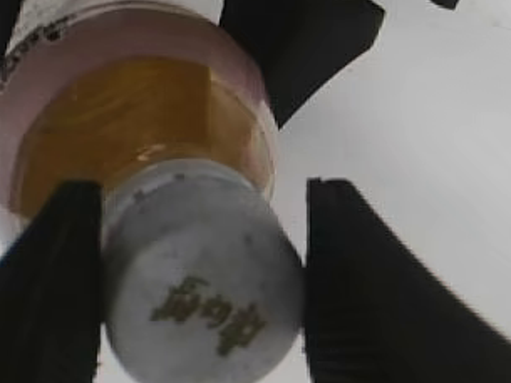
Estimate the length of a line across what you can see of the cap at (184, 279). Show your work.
True span ≈ 2.7 cm
Edges: (104, 279), (302, 279)
Apparent span = 302 - 104 = 198 px
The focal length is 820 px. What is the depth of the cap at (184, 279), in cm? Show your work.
Depth = focal length × true span / apparent span = 820 × 2.7 / 198 = 11.2 cm
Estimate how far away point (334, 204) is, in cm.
10.7
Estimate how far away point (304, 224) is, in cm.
36.3
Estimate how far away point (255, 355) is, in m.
0.11
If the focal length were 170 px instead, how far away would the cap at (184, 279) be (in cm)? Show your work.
Depth = focal length × true span / apparent span = 170 × 2.7 / 198 = 2.3 cm
